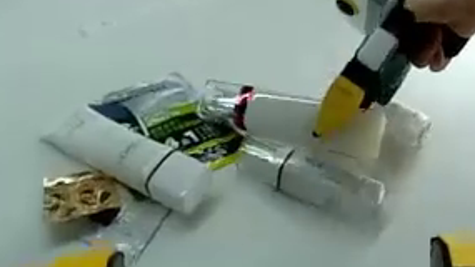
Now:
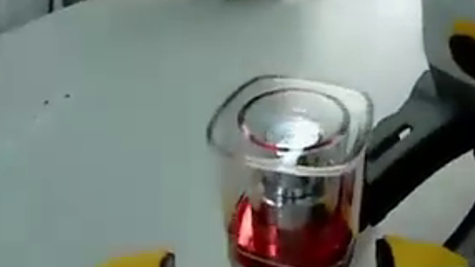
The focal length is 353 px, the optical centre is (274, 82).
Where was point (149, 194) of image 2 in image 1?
[269, 52]
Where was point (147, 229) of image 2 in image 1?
[265, 67]
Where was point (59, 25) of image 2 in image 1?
out of view
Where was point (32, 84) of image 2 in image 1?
out of view
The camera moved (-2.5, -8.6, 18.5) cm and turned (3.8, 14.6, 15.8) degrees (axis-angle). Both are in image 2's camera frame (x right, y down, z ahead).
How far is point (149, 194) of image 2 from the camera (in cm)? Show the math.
Match in image 1: (269, 52)
Lens distortion: too large to triangulate
Depth by eye ≈ 28.0 cm
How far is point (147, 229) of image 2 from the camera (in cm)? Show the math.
Match in image 1: (265, 67)
Lens distortion: too large to triangulate
Depth by eye ≈ 24.6 cm
